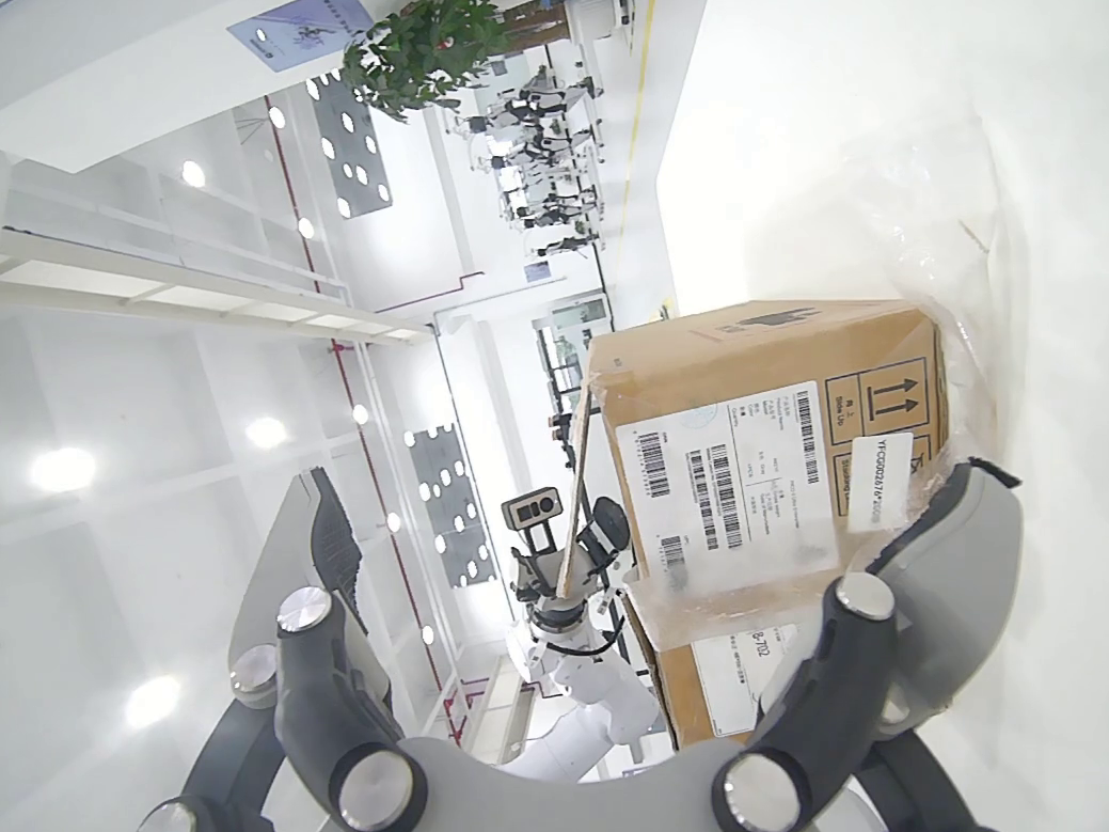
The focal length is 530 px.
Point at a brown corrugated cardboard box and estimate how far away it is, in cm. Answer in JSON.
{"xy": [809, 378], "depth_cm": 24.4}
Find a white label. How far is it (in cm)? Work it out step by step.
Position in the image: (881, 460)
Edges: (878, 529), (883, 436)
Size in pixels = √((883 − 878)² + (529 − 436)²) = 93 px
Physical size ≈ 4.7 cm
Depth = focal length × physical size / size in pixels = 530 × 4.7 / 93 = 26.8 cm
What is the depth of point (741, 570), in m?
0.261
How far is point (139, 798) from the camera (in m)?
3.405
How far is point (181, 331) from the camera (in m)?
4.584
